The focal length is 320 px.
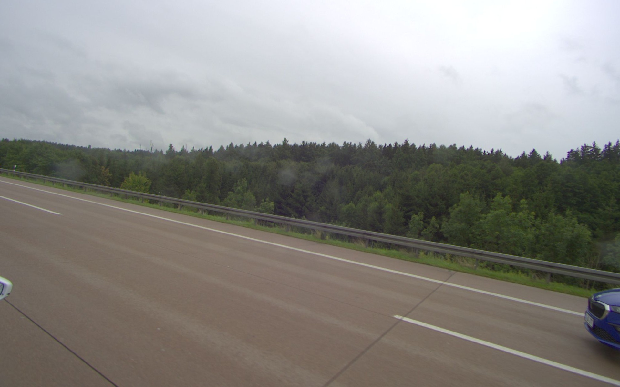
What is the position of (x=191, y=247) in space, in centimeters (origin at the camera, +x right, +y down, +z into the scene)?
(-309, 113, 821)

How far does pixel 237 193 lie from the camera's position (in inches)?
1874

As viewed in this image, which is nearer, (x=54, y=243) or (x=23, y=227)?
(x=54, y=243)

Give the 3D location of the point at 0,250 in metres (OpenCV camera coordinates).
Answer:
(-5.38, 0.81, 5.51)

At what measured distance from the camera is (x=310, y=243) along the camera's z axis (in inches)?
503

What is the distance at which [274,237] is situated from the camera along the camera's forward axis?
12.7 meters

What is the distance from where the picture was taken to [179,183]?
74.9 meters

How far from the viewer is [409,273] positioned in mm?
8846

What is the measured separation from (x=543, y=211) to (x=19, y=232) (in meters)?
49.6

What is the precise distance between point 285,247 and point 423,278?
4364mm

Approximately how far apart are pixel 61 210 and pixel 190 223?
15.4ft

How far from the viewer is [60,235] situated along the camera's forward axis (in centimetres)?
752

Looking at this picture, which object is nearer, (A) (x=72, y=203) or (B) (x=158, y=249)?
(B) (x=158, y=249)

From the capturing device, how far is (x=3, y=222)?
8073 millimetres

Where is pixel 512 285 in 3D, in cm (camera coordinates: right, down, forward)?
(590, 236, 933)

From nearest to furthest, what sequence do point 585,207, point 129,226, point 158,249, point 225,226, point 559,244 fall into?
point 158,249 < point 129,226 < point 225,226 < point 559,244 < point 585,207

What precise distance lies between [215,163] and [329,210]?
1439 inches

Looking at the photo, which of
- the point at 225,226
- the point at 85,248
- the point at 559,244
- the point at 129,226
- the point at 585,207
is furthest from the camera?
the point at 585,207

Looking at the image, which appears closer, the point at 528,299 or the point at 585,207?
the point at 528,299

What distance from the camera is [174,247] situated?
25.7ft

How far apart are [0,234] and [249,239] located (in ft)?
20.8

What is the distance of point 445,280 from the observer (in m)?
8.53

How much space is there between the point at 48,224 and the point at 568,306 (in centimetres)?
1333
